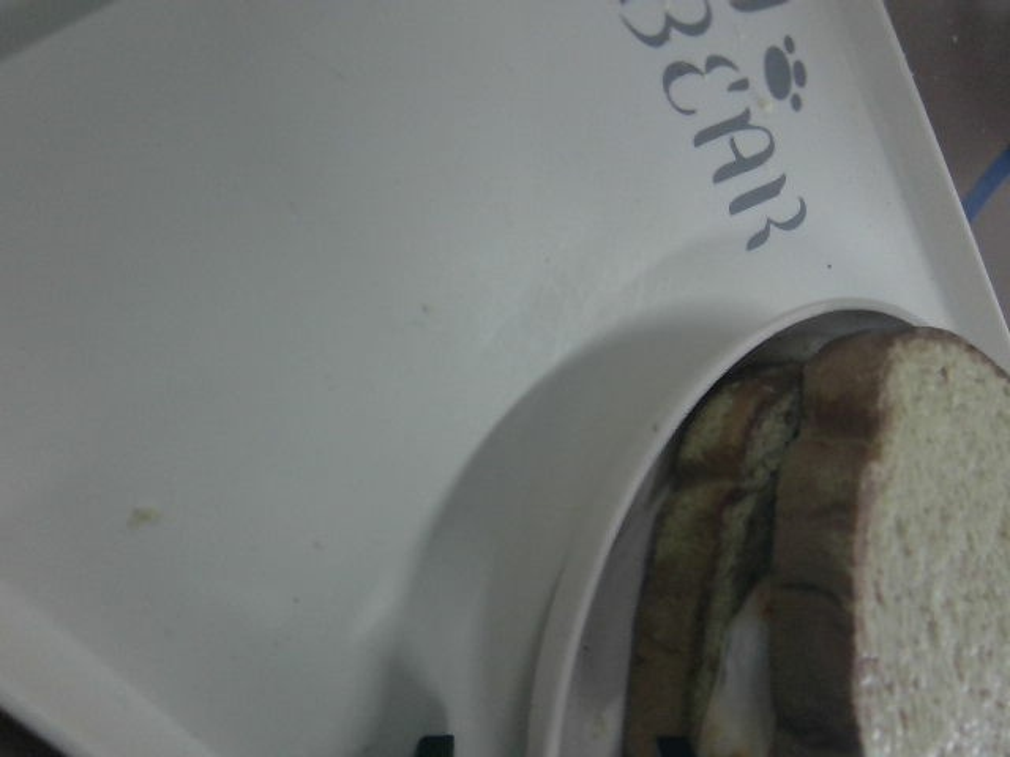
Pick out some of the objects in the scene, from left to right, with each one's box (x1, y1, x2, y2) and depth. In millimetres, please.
white tray: [0, 0, 1010, 757], 136 mm
bread sandwich: [623, 328, 1010, 757], 143 mm
blue cord: [963, 147, 1010, 221], 285 mm

